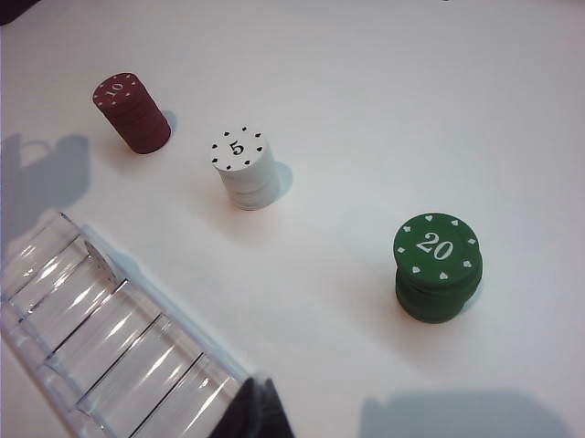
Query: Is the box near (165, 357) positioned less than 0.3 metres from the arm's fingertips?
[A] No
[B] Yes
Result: B
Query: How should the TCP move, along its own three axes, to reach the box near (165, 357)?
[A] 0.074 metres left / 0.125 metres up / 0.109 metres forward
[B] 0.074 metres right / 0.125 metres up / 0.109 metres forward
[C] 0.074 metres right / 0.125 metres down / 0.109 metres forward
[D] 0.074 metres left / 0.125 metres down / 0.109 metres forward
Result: D
